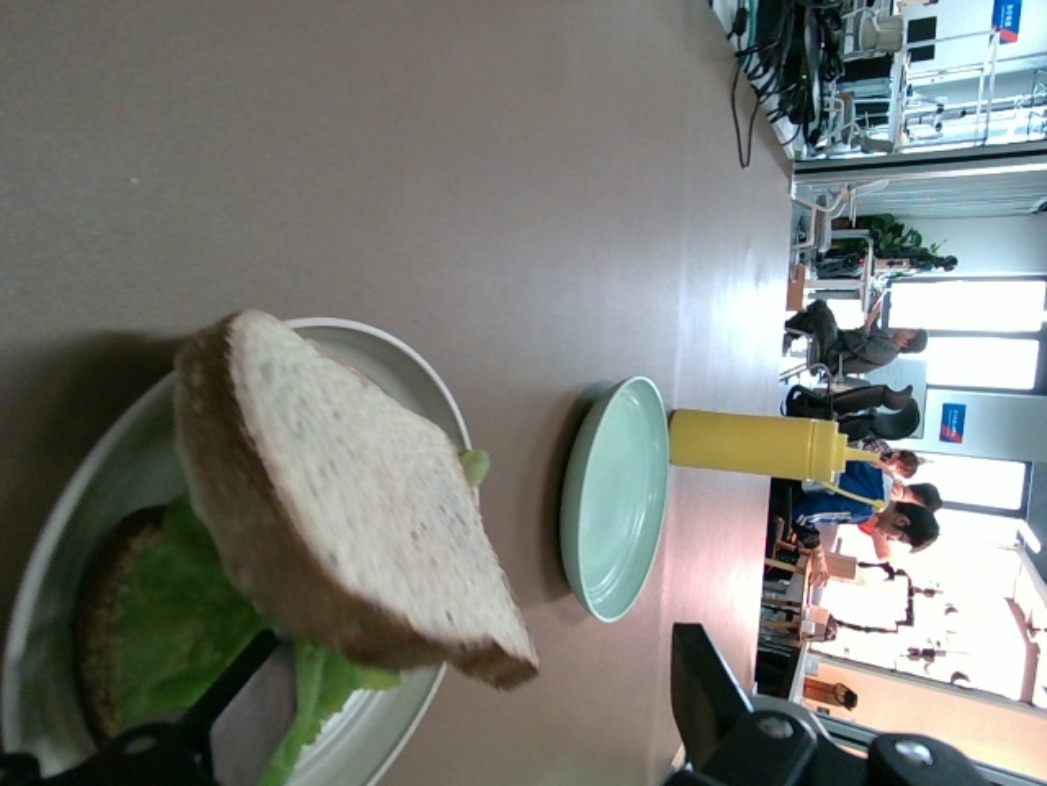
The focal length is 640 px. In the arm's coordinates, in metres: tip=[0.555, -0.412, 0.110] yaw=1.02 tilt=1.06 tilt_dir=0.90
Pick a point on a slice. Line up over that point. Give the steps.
Slice: at (336, 500)
Spot straight below the gripper: (483, 637)
Gap right in the image ≈ -0.025 m
Gap up in the image ≈ 0.042 m
Image right, in the arm's axes = (cos(yaw), sin(yaw)) = (cos(1.02), sin(1.02)) = (0.523, 0.852)
Image up, in the arm's axes = (-sin(yaw), cos(yaw)) = (-0.852, 0.523)
Move = gap right * image right + gap up * image up = -0.025 * (0.523, 0.852) + 0.042 * (-0.852, 0.523) = (-0.049, 0.001) m
Goal = tip + move = (0.555, -0.412) + (-0.049, 0.001) = (0.506, -0.411) m
Length of the move = sqrt((-0.049)^2 + 0.001^2) = 0.049 m
Lined up before the move (within 0.02 m)? 0.049 >= 0.02, so no
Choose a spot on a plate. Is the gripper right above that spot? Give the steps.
Plate: at (615, 483)
Spot straight below the gripper: (483, 637)
Gap right in the image ≈ 0.372 m
Gap up in the image ≈ -0.085 m, ignoring height (the point only appears above the landing spot because of the viewpoint)
Image right, in the arm's axes = (cos(yaw), sin(yaw)) = (cos(1.02), sin(1.02)) = (0.523, 0.852)
Image up, in the arm's axes = (-sin(yaw), cos(yaw)) = (-0.852, 0.523)
Move = gap right * image right + gap up * image up = 0.372 * (0.523, 0.852) + (-0.085) * (-0.852, 0.523) = (0.267, 0.272) m
Goal = tip + move = (0.555, -0.412) + (0.267, 0.272) = (0.822, -0.140) m
Length of the move = sqrt(0.267^2 + 0.272^2) = 0.381 m
Lined up (within 0.02 m)? 0.381 >= 0.02, so no
